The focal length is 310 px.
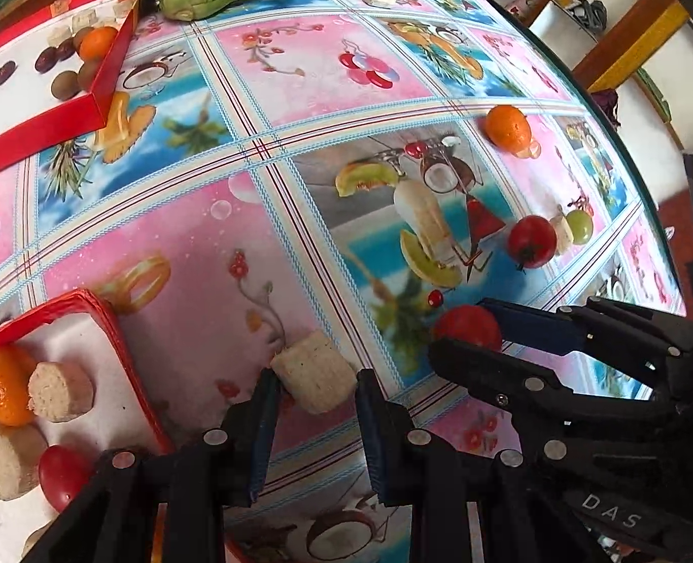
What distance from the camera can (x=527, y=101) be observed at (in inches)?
9.49

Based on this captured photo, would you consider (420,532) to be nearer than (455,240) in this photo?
Yes

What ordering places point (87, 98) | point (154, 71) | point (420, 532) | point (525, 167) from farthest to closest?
point (525, 167), point (154, 71), point (87, 98), point (420, 532)

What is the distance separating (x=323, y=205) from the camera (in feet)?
0.488

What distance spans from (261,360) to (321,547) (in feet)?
0.314

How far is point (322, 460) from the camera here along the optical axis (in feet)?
0.391

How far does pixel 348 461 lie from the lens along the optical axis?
0.122m

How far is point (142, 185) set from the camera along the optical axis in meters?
0.128

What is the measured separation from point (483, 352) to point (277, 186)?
118 mm

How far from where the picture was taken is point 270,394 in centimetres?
9.7

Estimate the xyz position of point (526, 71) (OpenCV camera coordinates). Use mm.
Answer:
(226, -255, 270)

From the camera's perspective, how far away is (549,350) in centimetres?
12.3

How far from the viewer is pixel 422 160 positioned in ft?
0.567

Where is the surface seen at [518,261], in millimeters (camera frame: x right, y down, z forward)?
(100, -13, 162)

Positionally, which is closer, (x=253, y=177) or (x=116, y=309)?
(x=116, y=309)

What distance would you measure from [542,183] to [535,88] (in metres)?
0.168

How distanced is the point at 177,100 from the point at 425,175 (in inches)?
6.11

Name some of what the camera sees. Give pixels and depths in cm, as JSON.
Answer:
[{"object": "small red tray", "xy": [99, 315], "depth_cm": 8.5}]
